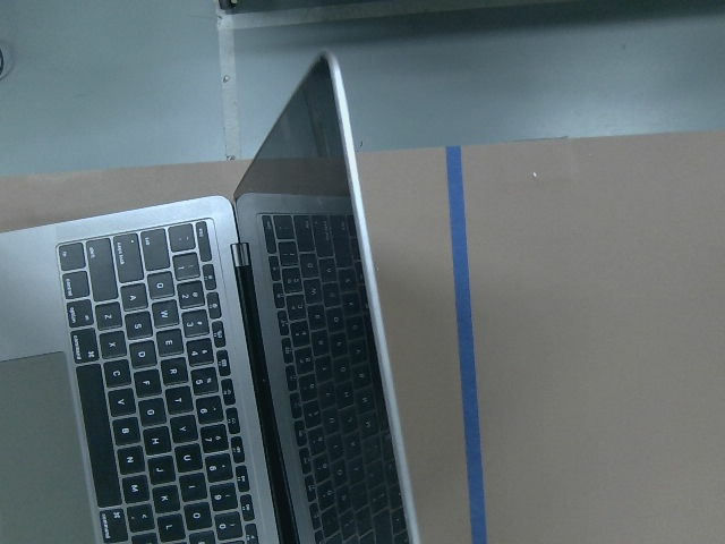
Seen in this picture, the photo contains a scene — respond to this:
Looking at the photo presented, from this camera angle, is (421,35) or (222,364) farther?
(421,35)

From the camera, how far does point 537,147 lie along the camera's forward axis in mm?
357

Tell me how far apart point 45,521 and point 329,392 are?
245 millimetres

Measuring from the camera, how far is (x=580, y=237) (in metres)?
0.355

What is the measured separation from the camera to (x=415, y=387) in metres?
0.354

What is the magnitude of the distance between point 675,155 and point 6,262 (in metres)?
0.453

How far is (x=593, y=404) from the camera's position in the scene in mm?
352

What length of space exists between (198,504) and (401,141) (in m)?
1.024

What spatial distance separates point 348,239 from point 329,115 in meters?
0.041

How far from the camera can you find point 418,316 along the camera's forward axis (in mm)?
356

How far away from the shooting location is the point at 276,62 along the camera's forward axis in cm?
123.1

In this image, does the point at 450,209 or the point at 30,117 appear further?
the point at 30,117

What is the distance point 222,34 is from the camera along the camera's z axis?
1236 mm

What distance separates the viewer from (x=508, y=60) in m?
1.232

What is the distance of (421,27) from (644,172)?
1.021m

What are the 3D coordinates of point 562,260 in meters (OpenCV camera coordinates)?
(0.135, -0.010, 0.355)

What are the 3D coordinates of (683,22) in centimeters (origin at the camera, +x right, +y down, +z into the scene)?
(74.9, -58.9, 121.9)

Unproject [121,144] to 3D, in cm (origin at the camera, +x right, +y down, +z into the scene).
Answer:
(-57.0, -30.7, 124.2)

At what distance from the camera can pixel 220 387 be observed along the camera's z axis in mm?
345

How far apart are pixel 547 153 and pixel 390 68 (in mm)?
968
